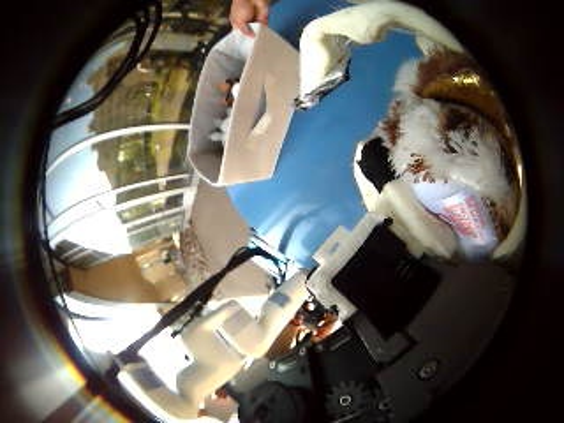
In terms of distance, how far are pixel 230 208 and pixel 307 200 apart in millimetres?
1935

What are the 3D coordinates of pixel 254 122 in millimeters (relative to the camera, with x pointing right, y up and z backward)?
(-50, 163, -227)

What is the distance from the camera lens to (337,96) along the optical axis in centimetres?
21.2

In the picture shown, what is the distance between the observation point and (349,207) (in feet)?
0.897

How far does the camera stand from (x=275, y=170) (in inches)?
14.51

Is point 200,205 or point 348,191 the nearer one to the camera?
point 348,191

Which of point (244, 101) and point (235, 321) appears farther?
point (235, 321)

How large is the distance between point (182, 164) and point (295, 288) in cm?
267.5

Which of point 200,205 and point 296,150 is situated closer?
point 296,150

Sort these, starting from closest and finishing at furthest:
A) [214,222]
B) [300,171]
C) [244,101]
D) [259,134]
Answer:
[244,101] < [259,134] < [300,171] < [214,222]

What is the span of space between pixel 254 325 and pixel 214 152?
0.509 meters

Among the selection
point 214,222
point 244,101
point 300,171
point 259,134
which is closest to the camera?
point 244,101

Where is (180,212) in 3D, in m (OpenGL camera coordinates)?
(-2.768, -0.115, -3.178)

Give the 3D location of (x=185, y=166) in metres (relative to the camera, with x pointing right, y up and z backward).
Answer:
(-1.774, 0.778, -2.122)

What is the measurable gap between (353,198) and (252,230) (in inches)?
17.74

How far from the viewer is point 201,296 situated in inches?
10.91

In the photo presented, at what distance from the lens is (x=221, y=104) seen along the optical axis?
299mm

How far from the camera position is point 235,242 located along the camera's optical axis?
7.333ft

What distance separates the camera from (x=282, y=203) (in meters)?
0.385

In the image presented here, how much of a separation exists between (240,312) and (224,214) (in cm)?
210.1

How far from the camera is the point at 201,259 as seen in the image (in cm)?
397.2

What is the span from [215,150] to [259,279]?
2183 mm

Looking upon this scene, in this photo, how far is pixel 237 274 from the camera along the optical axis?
258.8 centimetres
